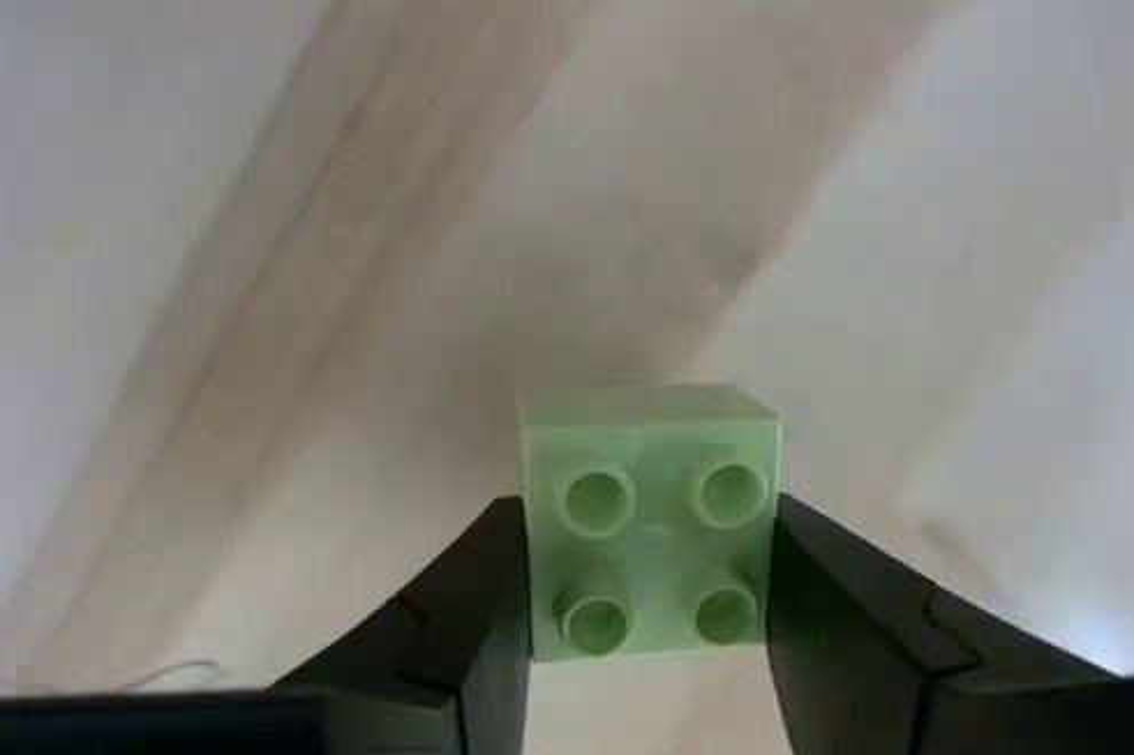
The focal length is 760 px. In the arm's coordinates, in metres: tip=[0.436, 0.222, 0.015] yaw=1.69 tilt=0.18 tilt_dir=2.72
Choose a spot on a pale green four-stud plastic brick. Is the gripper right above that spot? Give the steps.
Pale green four-stud plastic brick: at (647, 458)
Spot straight below the gripper: (659, 540)
Offset right in the picture: about -0.005 m
Offset up in the picture: about 0.017 m
Picture right, in the arm's axes = (cos(yaw), sin(yaw)) = (cos(1.69), sin(1.69)) = (-0.119, 0.993)
Picture up, in the arm's axes = (-sin(yaw), cos(yaw)) = (-0.993, -0.119)
Move = offset right * picture right + offset up * picture up = -0.005 * (-0.119, 0.993) + 0.017 * (-0.993, -0.119) = (-0.016, -0.007) m
Goal = tip + move = (0.436, 0.222) + (-0.016, -0.007) = (0.420, 0.215) m
Distance to move = sqrt((-0.016)^2 + (-0.007)^2) = 0.017 m
Lined up (within 0.02 m)? 0.017 < 0.02, so yes
